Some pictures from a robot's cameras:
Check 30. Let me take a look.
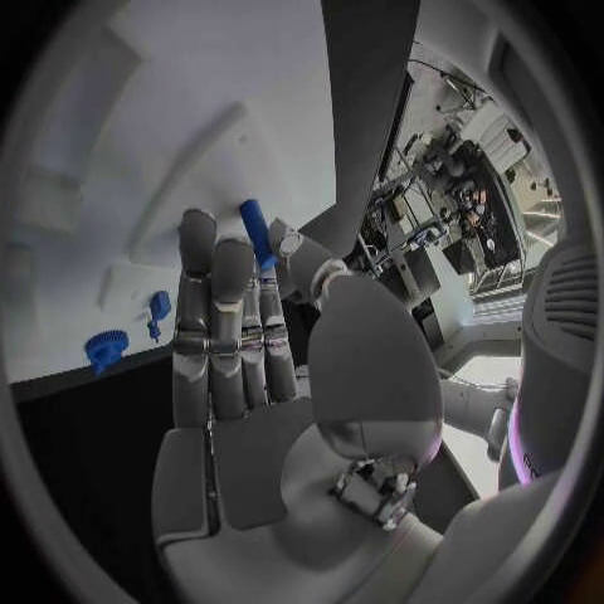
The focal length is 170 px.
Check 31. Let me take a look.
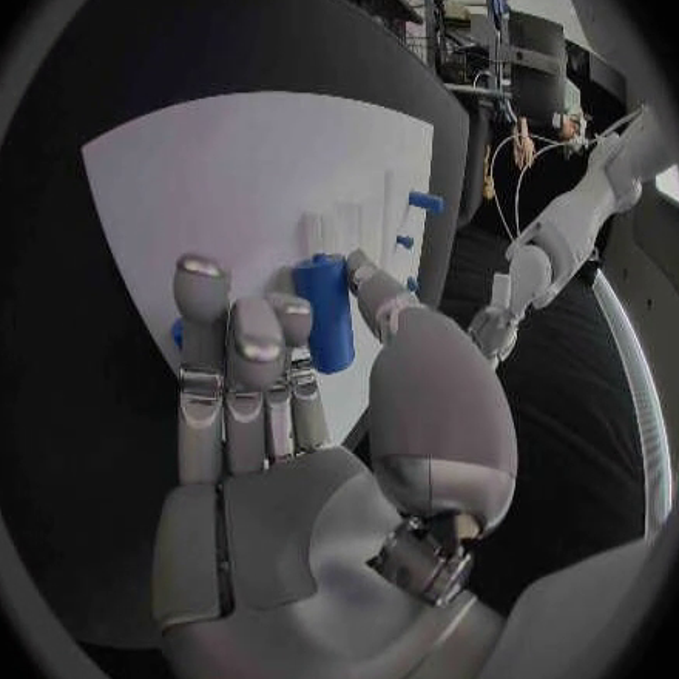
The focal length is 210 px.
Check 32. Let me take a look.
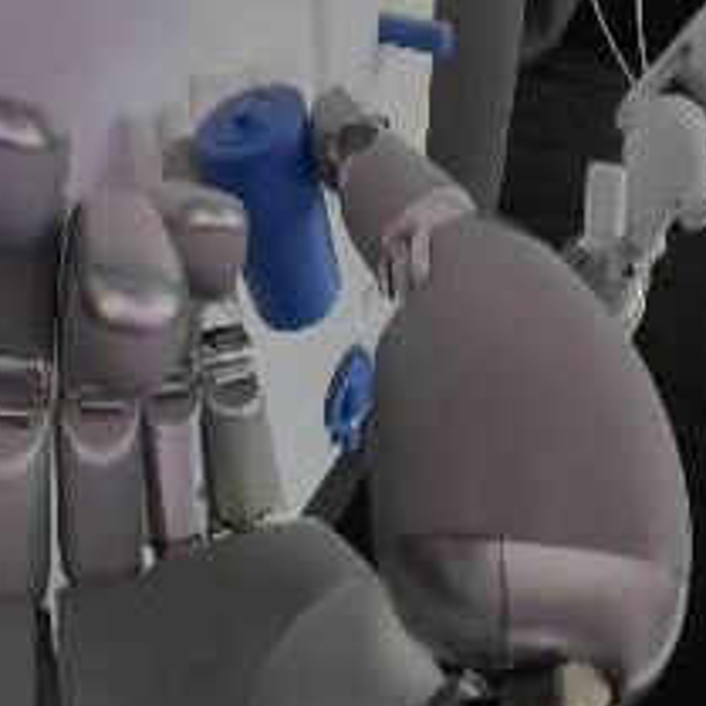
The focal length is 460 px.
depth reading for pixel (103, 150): 124 millimeters
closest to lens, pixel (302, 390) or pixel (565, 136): pixel (302, 390)
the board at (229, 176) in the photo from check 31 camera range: 81 millimeters
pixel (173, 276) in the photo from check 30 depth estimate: 139 millimeters
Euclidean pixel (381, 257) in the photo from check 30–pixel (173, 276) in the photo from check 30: 1292 millimeters
